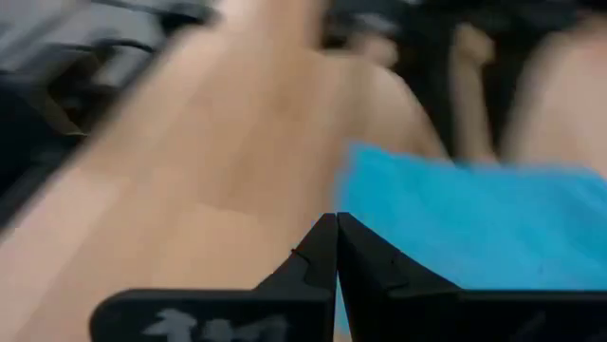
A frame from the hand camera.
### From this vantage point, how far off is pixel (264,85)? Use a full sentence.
Pixel (264,85) has a depth from the camera of 10.0 inches.

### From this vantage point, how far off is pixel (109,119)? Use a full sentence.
Pixel (109,119) has a depth from the camera of 9.0 inches.

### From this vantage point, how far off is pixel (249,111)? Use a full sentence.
Pixel (249,111) has a depth from the camera of 9.3 inches.

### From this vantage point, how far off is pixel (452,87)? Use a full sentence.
Pixel (452,87) has a depth from the camera of 6.7 inches.

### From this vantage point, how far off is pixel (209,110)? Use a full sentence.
Pixel (209,110) has a depth from the camera of 9.3 inches.

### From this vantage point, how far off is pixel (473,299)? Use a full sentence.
Pixel (473,299) has a depth from the camera of 1.4 inches.

